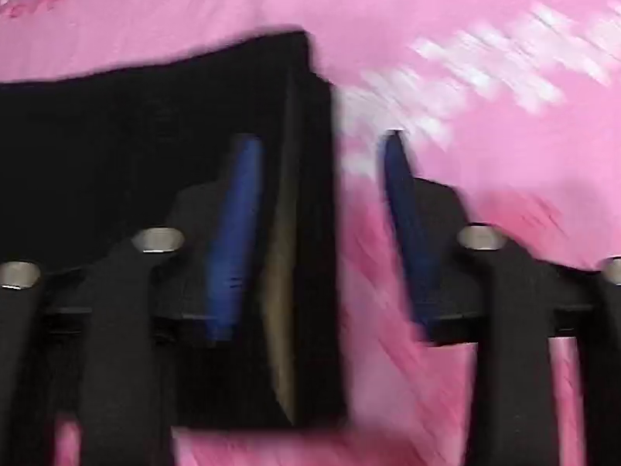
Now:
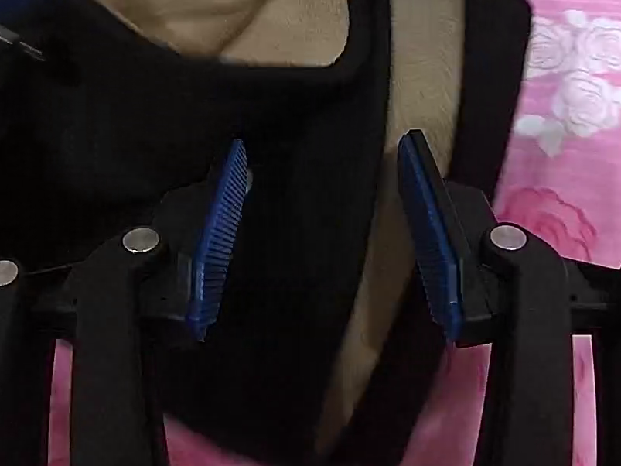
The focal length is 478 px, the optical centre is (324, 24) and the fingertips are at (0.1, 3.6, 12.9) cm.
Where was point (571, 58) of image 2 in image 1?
[376, 107]
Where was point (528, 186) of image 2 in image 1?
[367, 207]
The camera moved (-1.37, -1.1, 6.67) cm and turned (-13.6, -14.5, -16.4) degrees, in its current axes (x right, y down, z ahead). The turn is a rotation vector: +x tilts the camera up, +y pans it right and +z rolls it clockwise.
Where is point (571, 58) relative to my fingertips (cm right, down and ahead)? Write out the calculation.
Same point in image 1: (376, 107)
Lens distortion: too large to triangulate
Depth by eye ≈ 16.8 cm
Right of the camera ≈ 9.7 cm
Down from the camera ≈ 1.3 cm
From the fingertips = (right, down, depth) - fingertips = (9.7, 1.3, 16.8) - (0.1, 3.6, 12.9) = (9.6, -2.3, 3.9) cm
Between the fingers? no
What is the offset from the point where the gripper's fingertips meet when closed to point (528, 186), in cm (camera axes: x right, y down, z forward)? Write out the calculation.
Same point in image 1: (367, 207)
Lens distortion: too large to triangulate
Depth by eye ≈ 14.5 cm
Right of the camera ≈ 6.9 cm
Down from the camera ≈ 5.5 cm
From the fingertips = (right, down, depth) - fingertips = (6.9, 5.5, 14.5) - (0.1, 3.6, 12.9) = (6.8, 1.9, 1.6) cm
Between the fingers? no
